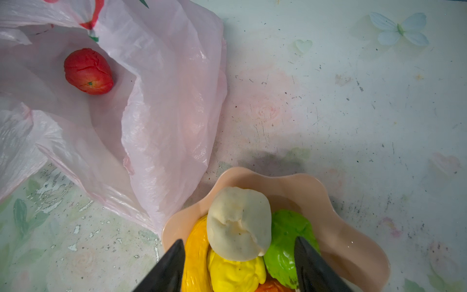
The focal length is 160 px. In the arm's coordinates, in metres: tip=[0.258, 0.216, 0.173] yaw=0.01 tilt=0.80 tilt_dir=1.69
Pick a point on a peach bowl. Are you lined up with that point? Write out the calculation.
Peach bowl: at (318, 206)
Where the gripper would land if it went straight down: (242, 234)
Error right in the picture: about 0.090 m
Error up in the picture: about 0.024 m
Picture right, in the arm's axes = (cos(yaw), sin(yaw)) = (cos(0.01), sin(0.01)) = (1.000, 0.010)
Picture up, in the arm's axes = (-sin(yaw), cos(yaw)) = (-0.010, 1.000)
Move = error right * picture right + error up * picture up = 0.090 * (1.000, 0.010) + 0.024 * (-0.010, 1.000) = (0.090, 0.025) m
New position = tip + move = (0.258, 0.216) + (0.090, 0.025) = (0.348, 0.241) m
Length of the move = sqrt(0.090^2 + 0.025^2) = 0.093 m
Lined up (within 0.02 m)? 0.093 >= 0.02, so no
